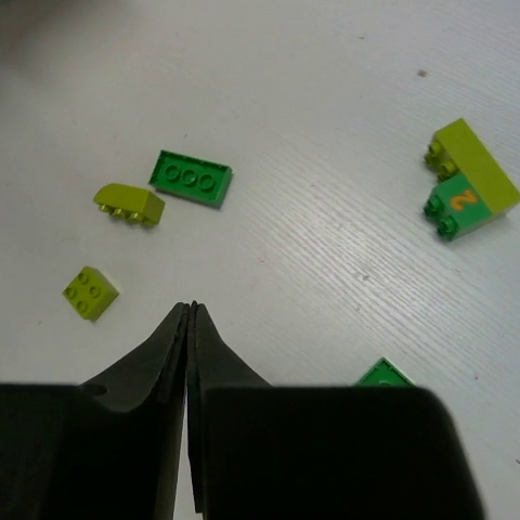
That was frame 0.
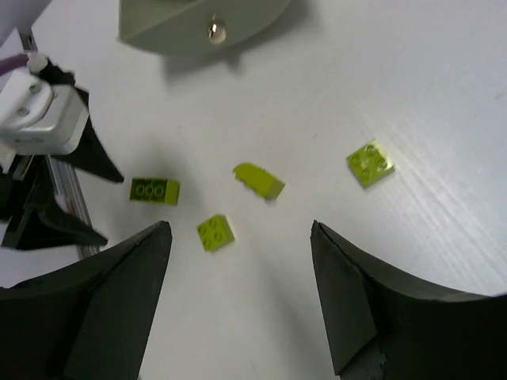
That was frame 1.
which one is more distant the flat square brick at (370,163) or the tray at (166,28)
tray
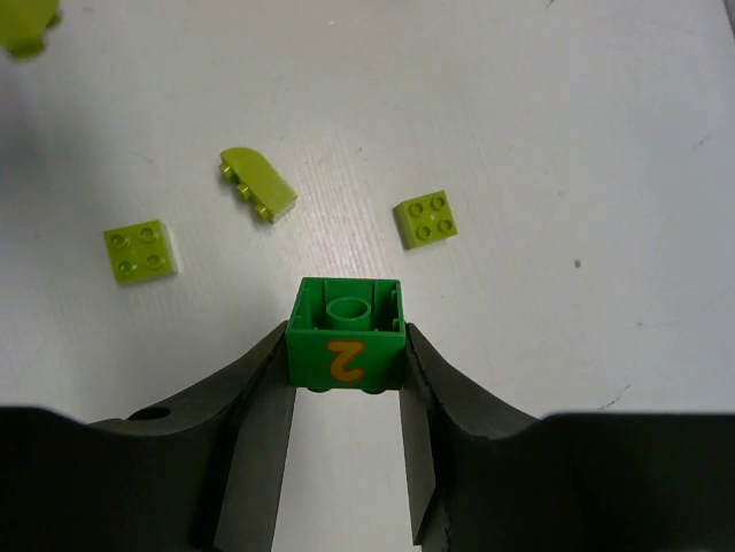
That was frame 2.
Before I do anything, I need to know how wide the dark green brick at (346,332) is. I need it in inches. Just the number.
1.3
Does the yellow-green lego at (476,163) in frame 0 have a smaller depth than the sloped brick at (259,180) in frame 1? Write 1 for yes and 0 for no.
1
